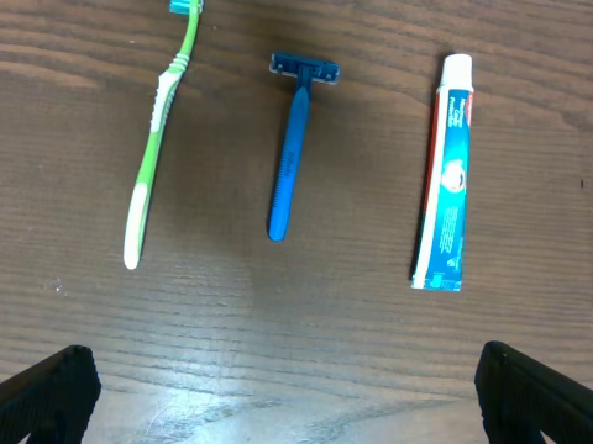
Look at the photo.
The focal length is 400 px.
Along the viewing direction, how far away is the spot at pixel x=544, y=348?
26 cm

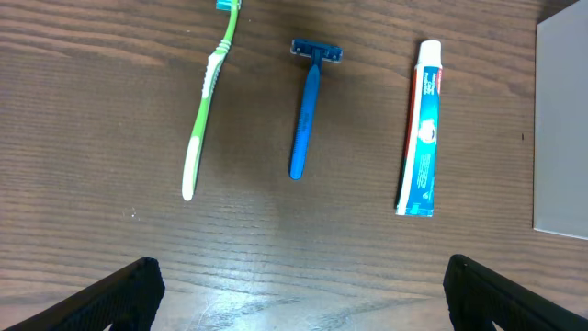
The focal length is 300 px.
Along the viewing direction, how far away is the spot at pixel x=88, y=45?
24 cm

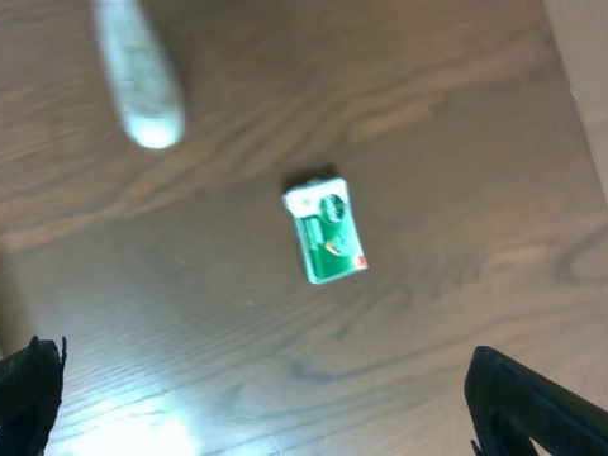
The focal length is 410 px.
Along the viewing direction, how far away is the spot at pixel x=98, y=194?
35 cm

